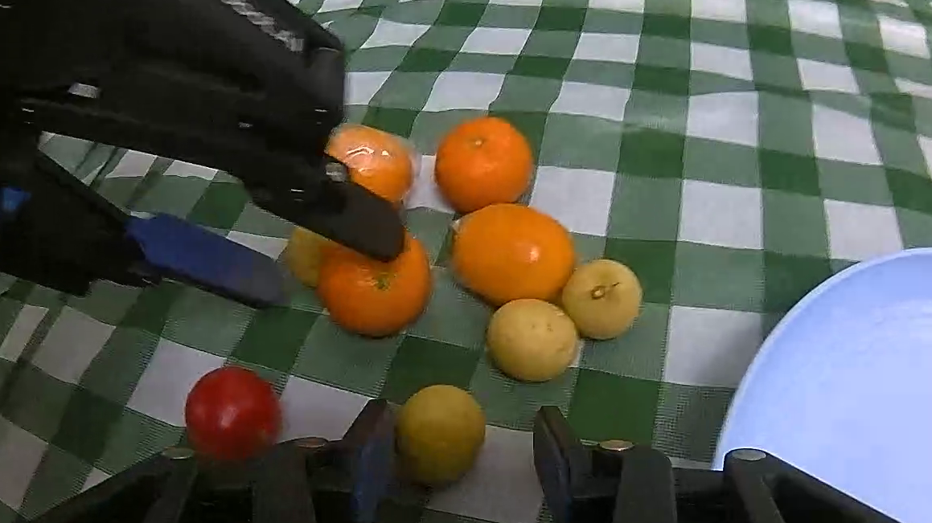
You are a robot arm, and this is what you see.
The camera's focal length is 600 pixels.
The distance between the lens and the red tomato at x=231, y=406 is 6.8 inches.
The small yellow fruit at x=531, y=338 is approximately 1.1 inches in width.
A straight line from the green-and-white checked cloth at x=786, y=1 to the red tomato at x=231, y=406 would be 14.5 inches long.
